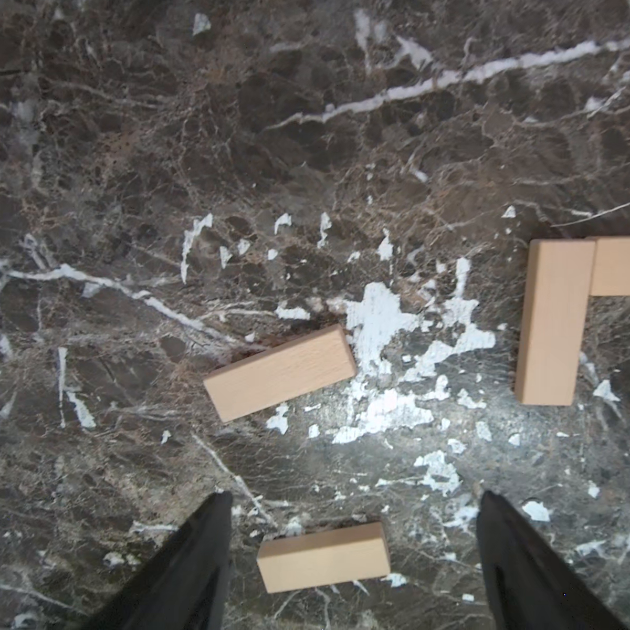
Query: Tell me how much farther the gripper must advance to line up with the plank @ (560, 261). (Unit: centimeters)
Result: About 11.9 cm.
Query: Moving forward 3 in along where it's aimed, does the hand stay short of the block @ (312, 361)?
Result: Yes.
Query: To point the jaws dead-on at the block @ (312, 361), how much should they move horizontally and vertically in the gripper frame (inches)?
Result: Left: 1.0 in, then down: 1.1 in.
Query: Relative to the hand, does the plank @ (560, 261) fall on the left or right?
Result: Right.
